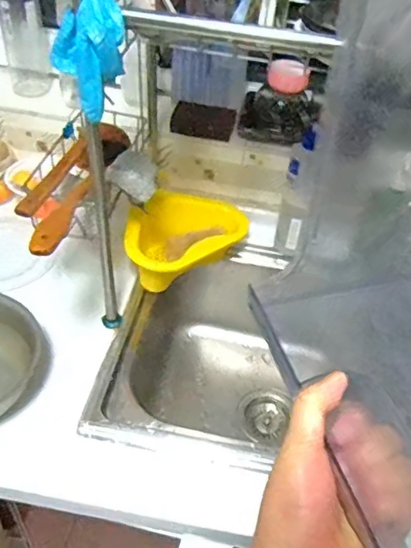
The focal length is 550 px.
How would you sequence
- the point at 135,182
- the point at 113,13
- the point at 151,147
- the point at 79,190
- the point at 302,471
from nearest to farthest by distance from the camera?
the point at 302,471 < the point at 113,13 < the point at 79,190 < the point at 135,182 < the point at 151,147

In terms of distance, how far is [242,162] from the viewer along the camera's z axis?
95.0 centimetres

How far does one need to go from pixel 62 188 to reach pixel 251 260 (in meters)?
0.36

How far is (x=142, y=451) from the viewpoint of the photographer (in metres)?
0.69

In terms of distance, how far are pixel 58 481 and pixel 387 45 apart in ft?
1.91

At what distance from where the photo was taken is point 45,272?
0.90 m

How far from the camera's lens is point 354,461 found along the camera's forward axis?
31.7 centimetres

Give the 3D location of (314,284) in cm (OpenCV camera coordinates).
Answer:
(19.7, 1.8, 99.4)

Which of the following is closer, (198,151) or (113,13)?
(113,13)

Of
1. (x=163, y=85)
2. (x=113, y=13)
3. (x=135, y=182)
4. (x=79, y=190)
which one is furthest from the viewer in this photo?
(x=163, y=85)

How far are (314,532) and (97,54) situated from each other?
0.43 meters

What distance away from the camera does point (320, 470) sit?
12.19 inches

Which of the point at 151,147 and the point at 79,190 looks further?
the point at 151,147

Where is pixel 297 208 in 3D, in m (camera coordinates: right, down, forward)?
(0.160, -0.114, 0.962)

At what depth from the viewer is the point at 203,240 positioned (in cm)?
87.5

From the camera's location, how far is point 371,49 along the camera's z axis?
0.30m

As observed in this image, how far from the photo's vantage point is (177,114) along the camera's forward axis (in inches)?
36.79

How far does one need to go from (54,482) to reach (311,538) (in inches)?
17.55

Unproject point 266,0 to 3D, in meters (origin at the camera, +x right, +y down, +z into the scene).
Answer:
(0.061, -0.269, 0.551)

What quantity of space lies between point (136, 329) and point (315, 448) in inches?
21.93

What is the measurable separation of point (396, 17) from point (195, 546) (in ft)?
2.17

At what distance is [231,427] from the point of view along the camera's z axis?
3.165ft

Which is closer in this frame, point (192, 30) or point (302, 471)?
point (302, 471)
